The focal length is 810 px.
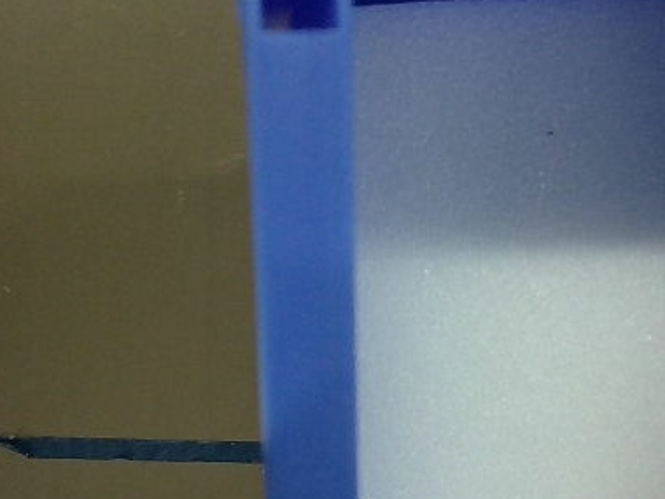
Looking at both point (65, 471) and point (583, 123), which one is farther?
point (65, 471)

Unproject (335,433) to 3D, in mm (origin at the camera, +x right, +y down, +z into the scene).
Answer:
(0, 23, 101)

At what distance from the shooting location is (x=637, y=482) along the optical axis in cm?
31.0

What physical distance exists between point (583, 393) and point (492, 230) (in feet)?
0.23

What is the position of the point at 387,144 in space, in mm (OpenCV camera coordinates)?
(19, -37, 285)

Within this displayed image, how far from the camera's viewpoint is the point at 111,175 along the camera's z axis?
32.6cm

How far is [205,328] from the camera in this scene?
0.34 meters

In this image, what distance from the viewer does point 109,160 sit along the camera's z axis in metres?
0.33

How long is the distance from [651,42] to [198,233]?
7.20 inches

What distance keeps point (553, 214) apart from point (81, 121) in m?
0.19

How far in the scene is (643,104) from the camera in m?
0.29

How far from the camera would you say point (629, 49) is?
28.6cm

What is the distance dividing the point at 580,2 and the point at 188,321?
0.19m

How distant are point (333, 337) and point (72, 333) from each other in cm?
26.4

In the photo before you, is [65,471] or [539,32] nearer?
[539,32]

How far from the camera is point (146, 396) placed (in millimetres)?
345

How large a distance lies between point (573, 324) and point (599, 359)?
1.7 centimetres

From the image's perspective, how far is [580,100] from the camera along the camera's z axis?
0.943 feet

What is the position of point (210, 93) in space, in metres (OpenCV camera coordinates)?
(-0.049, -0.063, 0.324)

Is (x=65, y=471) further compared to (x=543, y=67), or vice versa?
(x=65, y=471)

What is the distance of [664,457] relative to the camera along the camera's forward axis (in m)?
0.31
